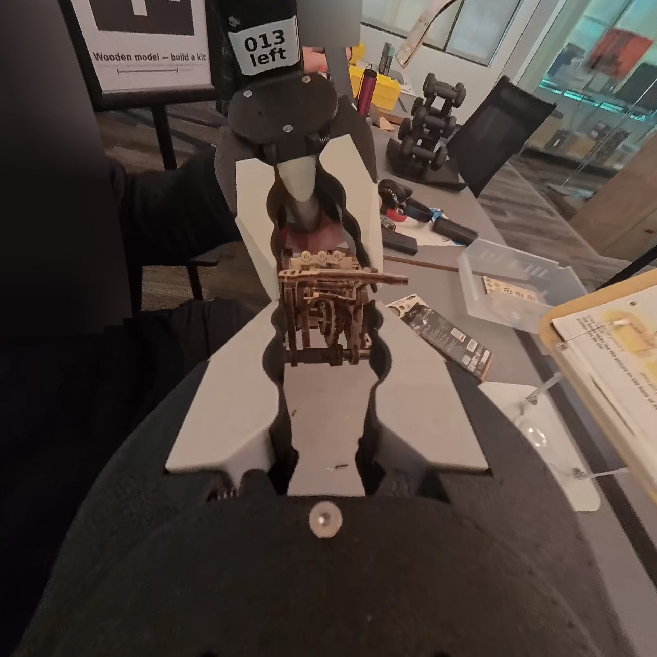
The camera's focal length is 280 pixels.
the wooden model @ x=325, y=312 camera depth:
5.8 in
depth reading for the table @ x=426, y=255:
32.3 in
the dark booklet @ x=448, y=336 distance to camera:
23.6 in
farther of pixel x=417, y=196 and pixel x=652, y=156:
Pixel x=652, y=156
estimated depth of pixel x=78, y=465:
10.5 in
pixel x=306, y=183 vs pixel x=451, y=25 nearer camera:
Pixel x=306, y=183
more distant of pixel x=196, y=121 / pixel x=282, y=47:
Pixel x=196, y=121
